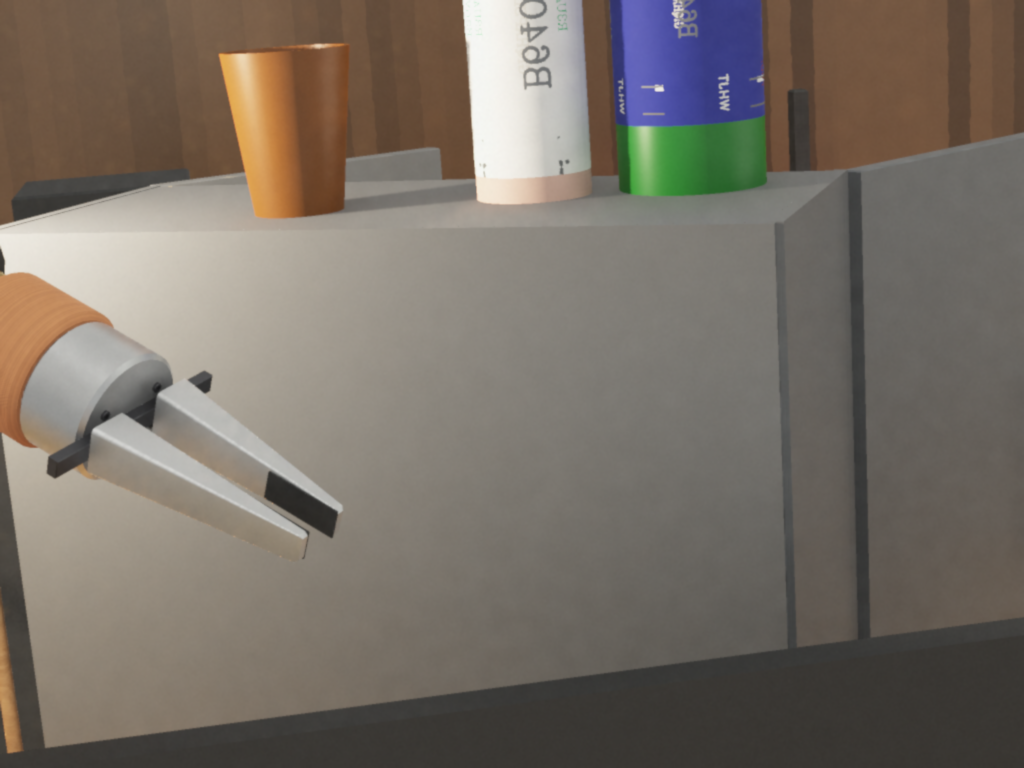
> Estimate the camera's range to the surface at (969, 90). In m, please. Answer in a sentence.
From the lens, the surface at (969, 90) is about 3.78 m away.
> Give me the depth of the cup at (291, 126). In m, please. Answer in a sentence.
The range from the camera to the cup at (291, 126) is 1.02 m.
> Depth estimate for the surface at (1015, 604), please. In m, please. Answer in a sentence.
The distance between the lens and the surface at (1015, 604) is 1.26 m.
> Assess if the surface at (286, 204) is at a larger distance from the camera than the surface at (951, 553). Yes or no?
no
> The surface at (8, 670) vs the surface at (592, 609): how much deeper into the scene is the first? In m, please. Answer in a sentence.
Taking the surface at (592, 609) as the reference, the surface at (8, 670) is farther away by 0.29 m.
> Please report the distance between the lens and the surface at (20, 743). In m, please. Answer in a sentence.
From the viewpoint of this photo, the surface at (20, 743) is 1.29 m away.
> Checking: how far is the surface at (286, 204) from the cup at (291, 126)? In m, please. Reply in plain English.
Straight-line distance, the surface at (286, 204) to the cup at (291, 126): 0.05 m.
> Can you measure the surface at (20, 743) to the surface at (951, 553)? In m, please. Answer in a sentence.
Measured in 3D, the distance from the surface at (20, 743) to the surface at (951, 553) is 0.68 m.
